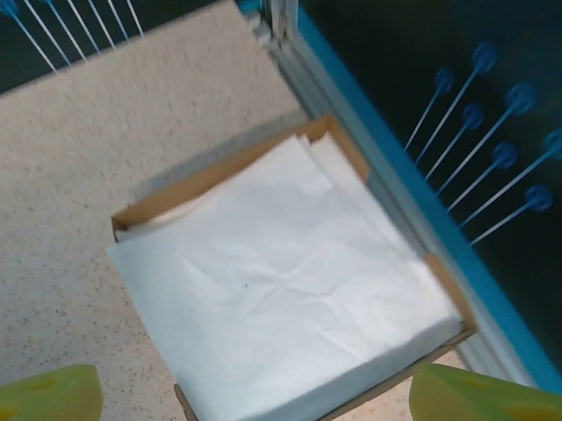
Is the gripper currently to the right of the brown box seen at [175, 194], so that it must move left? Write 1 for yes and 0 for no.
1
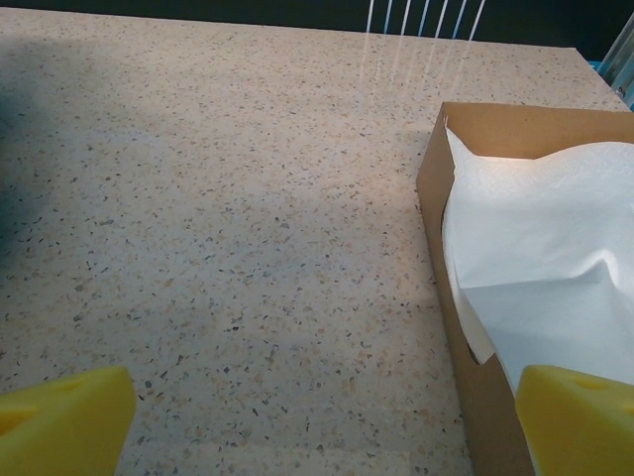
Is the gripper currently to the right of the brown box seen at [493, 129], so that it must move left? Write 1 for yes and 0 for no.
0
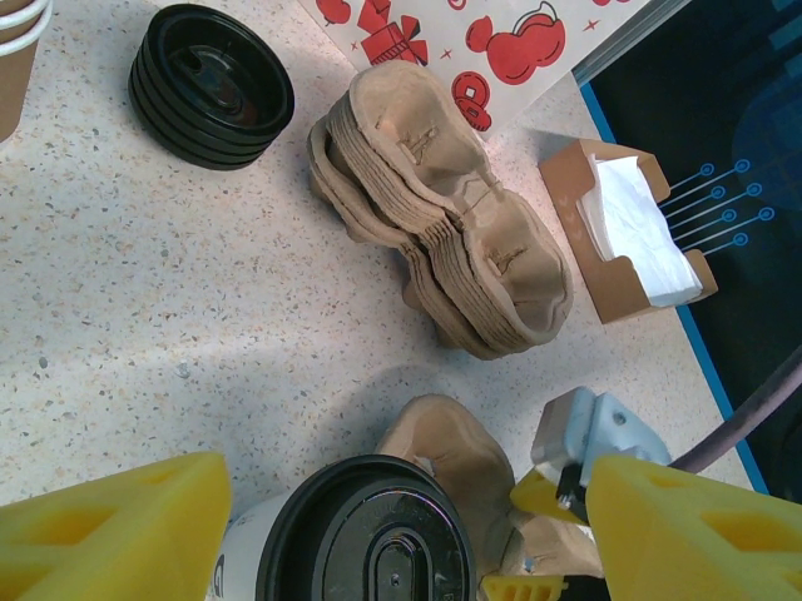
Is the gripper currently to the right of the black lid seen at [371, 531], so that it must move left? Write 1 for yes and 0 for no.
1
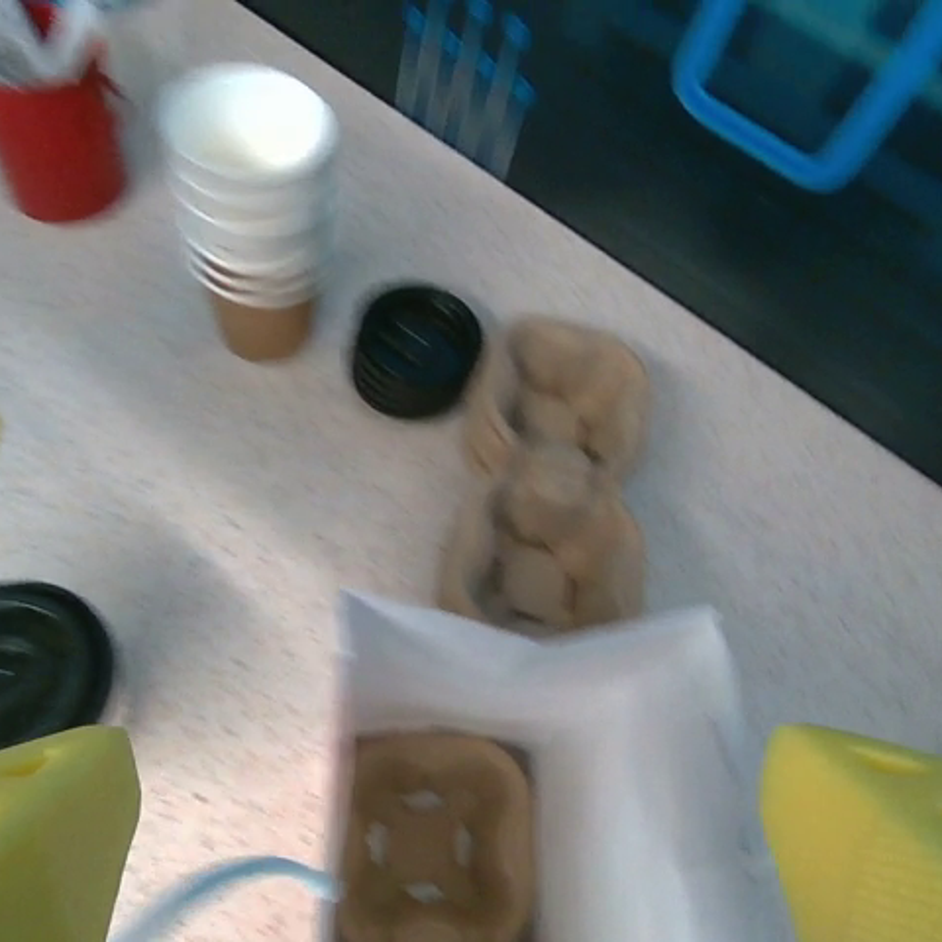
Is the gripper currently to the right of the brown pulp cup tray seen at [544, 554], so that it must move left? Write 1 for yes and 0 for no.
0
